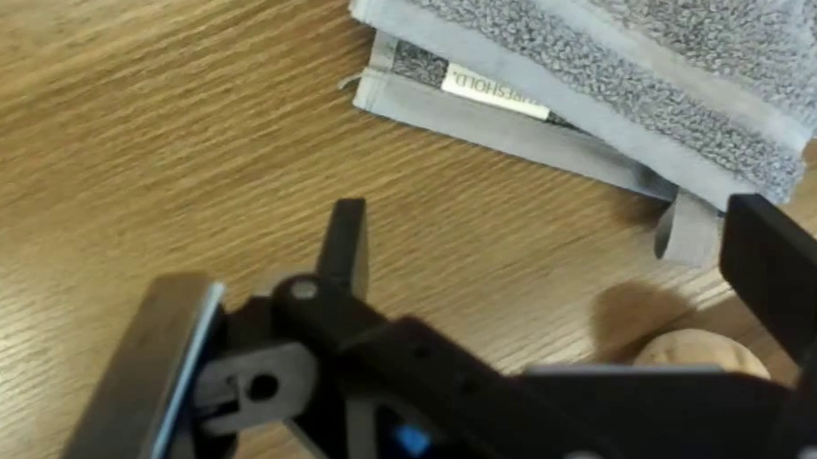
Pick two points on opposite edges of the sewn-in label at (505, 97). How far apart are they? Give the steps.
Physical size ≈ 4.1 cm
Edge pixels: (445, 75), (549, 114)
Apparent size = √((549 − 445)² + (114 − 75)²) = 111 px
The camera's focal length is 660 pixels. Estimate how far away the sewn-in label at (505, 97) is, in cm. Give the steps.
Distance from the camera = focal length × physical size ÷ apparent size = 660 × 4.1 ÷ 111 = 24.4 cm
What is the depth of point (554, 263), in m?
0.257
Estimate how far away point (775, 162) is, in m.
0.229
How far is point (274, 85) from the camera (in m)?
0.227
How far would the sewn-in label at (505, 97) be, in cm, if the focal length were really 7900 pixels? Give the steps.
Distance from the camera = focal length × physical size ÷ apparent size = 7900 × 4.1 ÷ 111 = 291.8 cm
